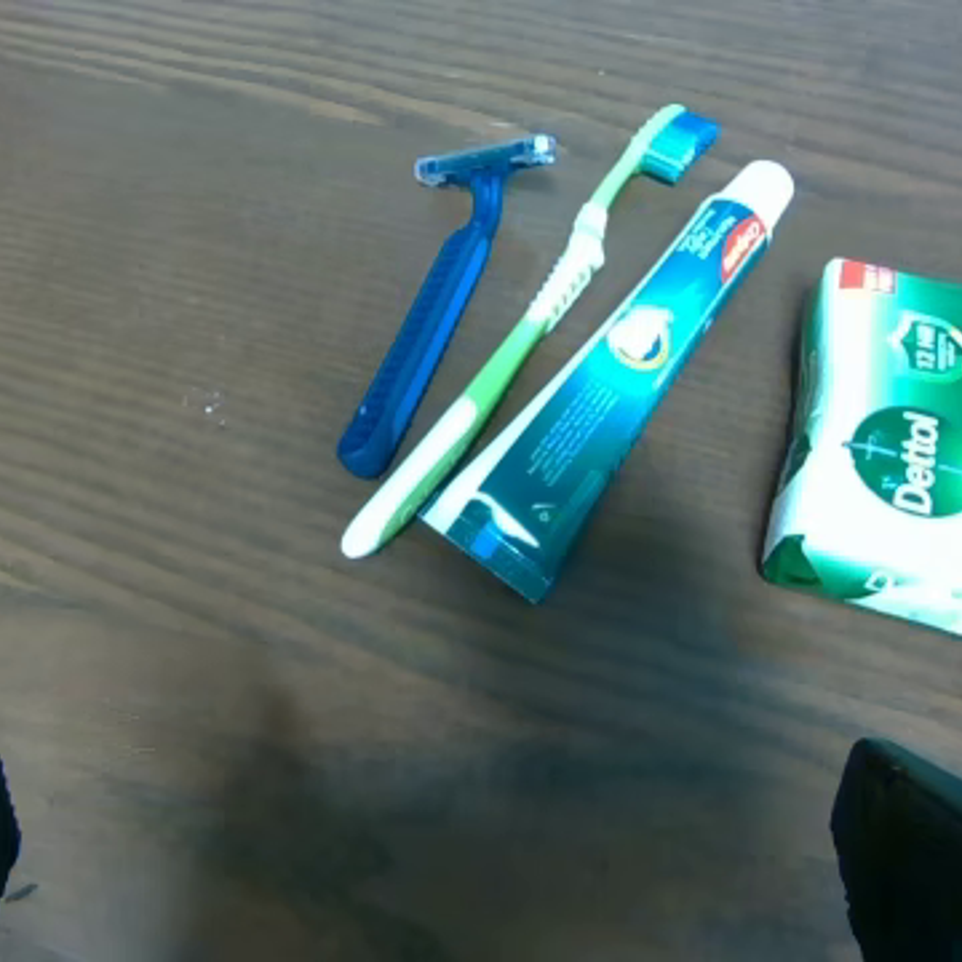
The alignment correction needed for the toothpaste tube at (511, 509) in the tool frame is 0.03m to the right and 0.02m down.
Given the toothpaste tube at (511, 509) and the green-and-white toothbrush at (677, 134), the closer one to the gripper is the toothpaste tube.
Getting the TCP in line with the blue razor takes 0.02m to the right and 0.04m up.
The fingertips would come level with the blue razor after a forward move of 0.21m.
